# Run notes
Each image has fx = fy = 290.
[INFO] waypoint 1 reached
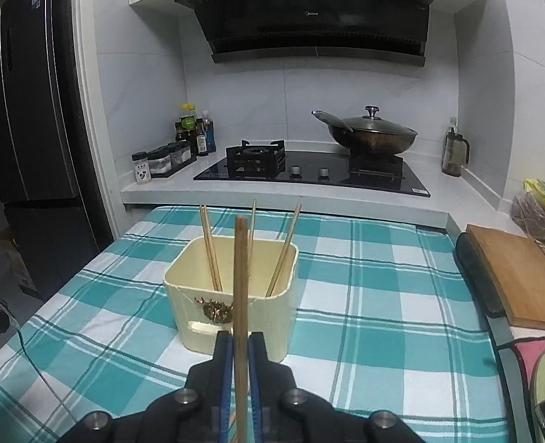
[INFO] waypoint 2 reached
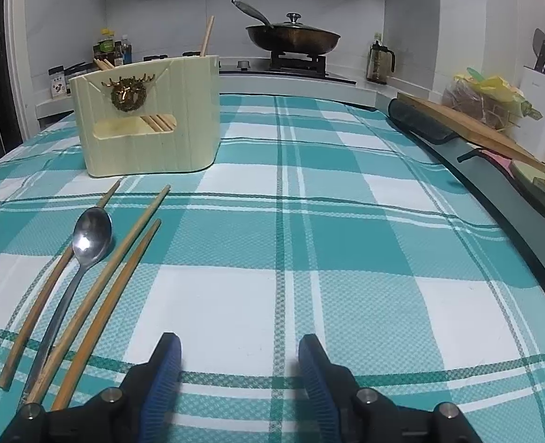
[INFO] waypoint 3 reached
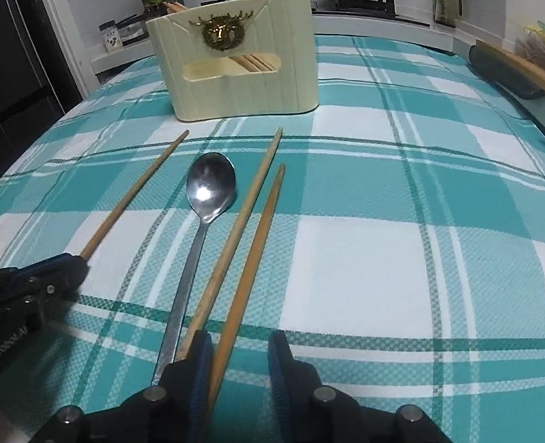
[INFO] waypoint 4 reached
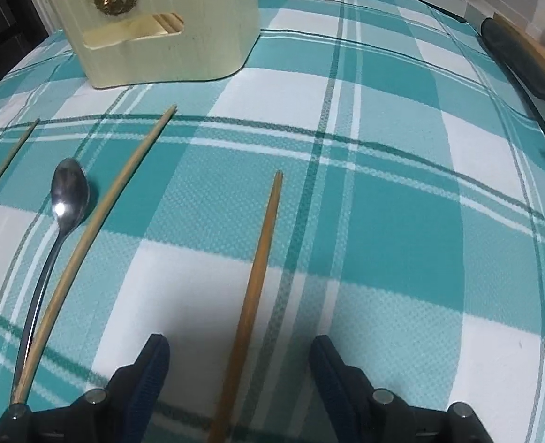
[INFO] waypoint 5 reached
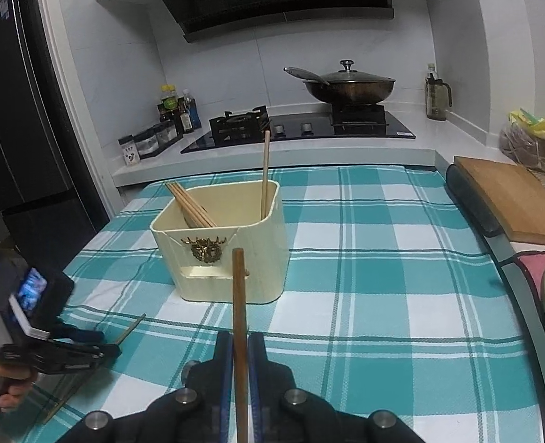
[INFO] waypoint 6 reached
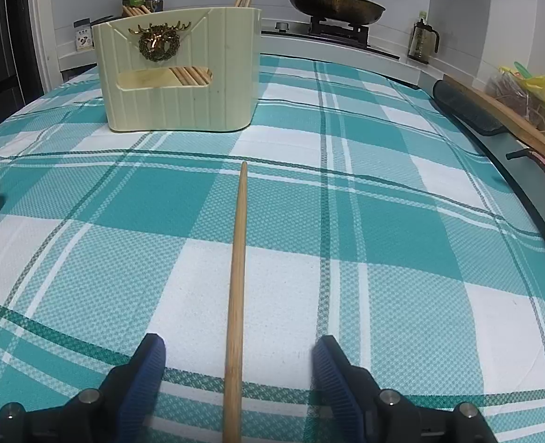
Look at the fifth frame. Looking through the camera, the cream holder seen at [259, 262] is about 343 millimeters away.
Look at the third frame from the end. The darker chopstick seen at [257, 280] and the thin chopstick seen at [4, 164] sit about 268 millimeters from each other.
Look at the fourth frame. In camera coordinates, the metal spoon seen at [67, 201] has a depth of 139 millimeters.
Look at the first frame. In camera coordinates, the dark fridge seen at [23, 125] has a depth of 822 millimeters.
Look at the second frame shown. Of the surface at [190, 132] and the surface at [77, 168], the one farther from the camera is the surface at [77, 168].
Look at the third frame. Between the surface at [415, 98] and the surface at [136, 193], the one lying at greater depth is the surface at [415, 98].
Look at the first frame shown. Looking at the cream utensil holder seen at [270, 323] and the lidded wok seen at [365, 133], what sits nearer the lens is the cream utensil holder.
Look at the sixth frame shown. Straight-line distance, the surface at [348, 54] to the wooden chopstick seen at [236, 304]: 690 millimeters.
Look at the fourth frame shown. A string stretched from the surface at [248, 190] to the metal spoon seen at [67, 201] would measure 109 millimeters.
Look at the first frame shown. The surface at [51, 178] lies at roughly 896 millimeters from the camera.
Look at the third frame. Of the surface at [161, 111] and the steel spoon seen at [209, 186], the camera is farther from the surface at [161, 111].
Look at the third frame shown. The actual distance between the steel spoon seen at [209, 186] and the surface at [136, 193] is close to 76 millimeters.
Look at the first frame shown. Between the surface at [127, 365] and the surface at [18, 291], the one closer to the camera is the surface at [127, 365].
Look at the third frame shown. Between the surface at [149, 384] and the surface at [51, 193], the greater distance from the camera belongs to the surface at [51, 193].
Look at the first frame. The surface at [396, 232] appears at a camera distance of 684 millimeters.
